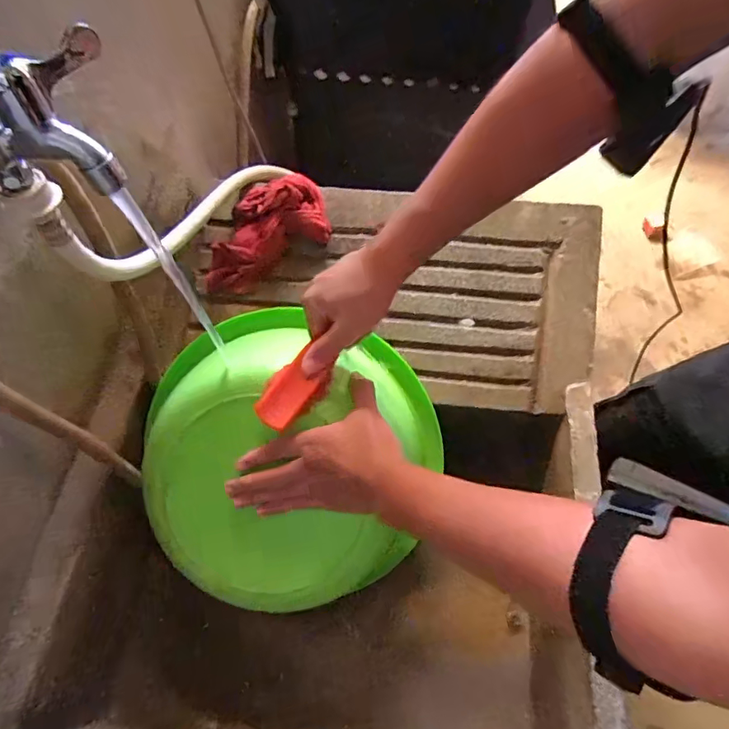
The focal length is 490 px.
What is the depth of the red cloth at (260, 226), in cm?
63.4
